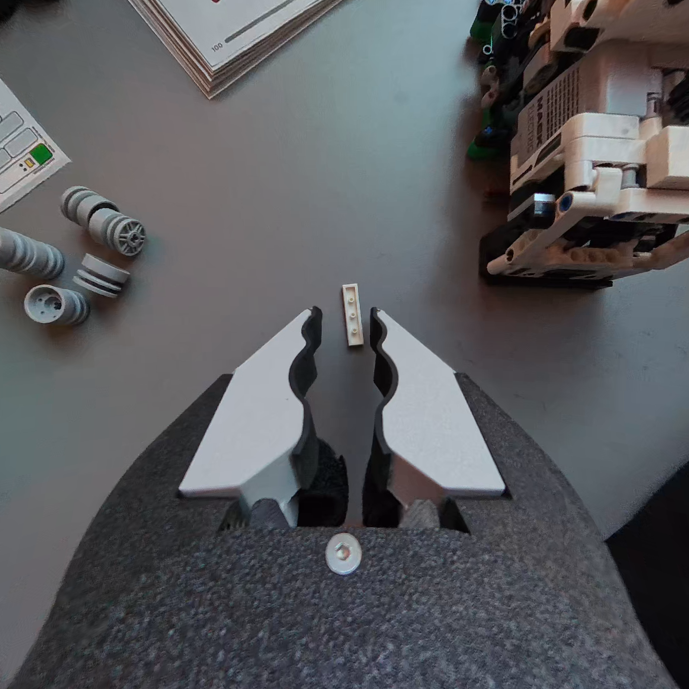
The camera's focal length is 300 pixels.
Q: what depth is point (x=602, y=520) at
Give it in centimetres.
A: 16.1 cm from the camera.
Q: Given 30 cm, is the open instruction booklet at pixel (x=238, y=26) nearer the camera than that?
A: Yep
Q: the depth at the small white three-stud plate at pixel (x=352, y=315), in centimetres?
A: Somewhere near 15.7 cm.
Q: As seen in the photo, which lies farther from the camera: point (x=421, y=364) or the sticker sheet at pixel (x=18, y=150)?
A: The sticker sheet at pixel (x=18, y=150), by depth.
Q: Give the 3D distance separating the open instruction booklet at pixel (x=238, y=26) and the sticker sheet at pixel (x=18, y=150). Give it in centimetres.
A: Straight line: 12.8 cm.
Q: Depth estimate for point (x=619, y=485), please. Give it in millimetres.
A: About 161 mm from the camera.
